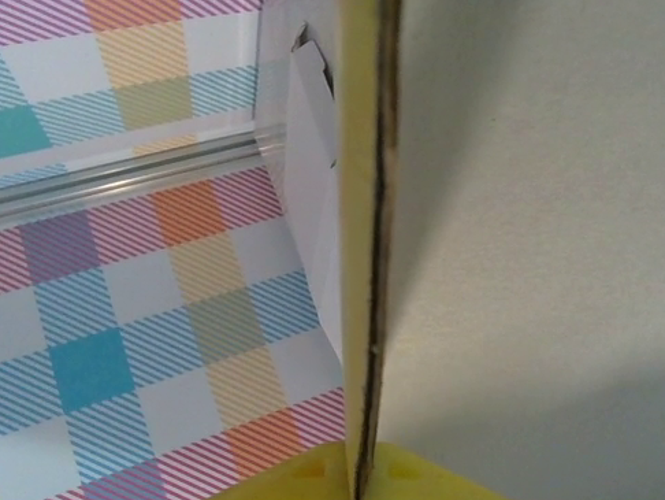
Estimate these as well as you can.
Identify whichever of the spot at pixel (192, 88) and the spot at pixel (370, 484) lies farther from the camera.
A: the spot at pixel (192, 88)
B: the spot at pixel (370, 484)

A

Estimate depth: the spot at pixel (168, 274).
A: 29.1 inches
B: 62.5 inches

A

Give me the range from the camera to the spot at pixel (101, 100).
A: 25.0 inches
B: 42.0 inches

A

